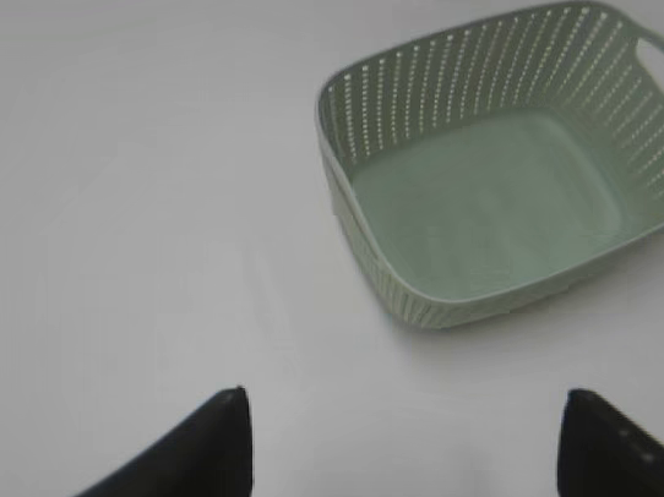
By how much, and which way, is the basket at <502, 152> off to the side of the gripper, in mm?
76 millimeters to the right.
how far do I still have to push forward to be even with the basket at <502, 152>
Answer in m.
0.345 meters.
